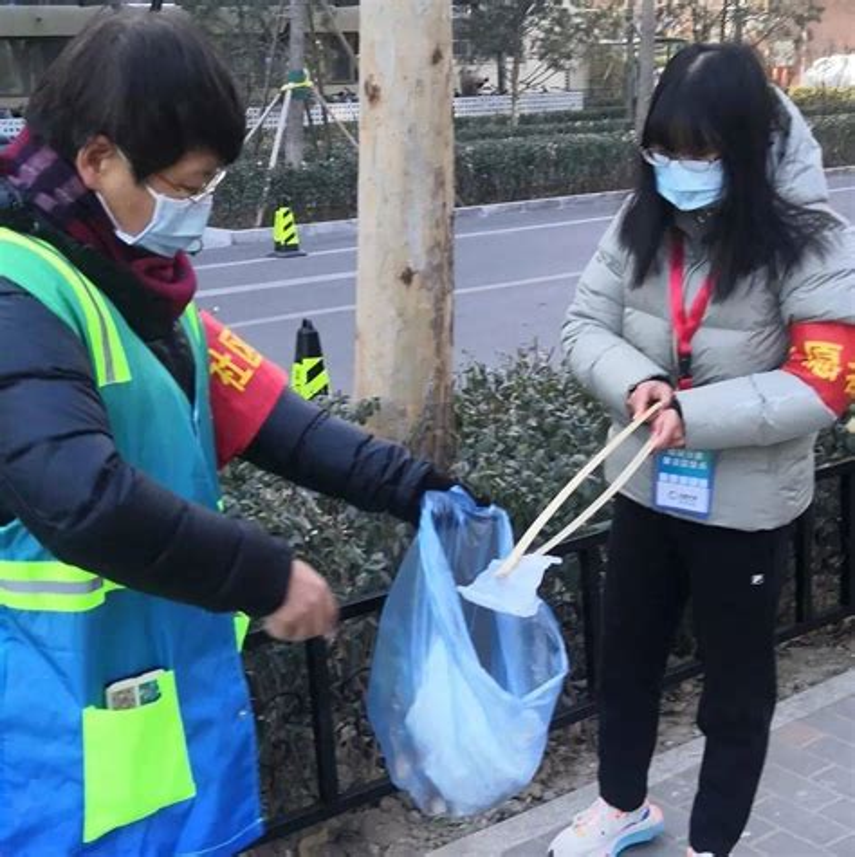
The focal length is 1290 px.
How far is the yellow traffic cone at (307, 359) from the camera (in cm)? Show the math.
Edges: (302, 319), (320, 397)
True size ~ 38.1 cm
Apparent size = sqrt((320 - 302)**2 + (397 - 319)**2) = 80 px
Distance = focal length * true size / apparent size = 1290 * 38.1 / 80 = 614.4 cm
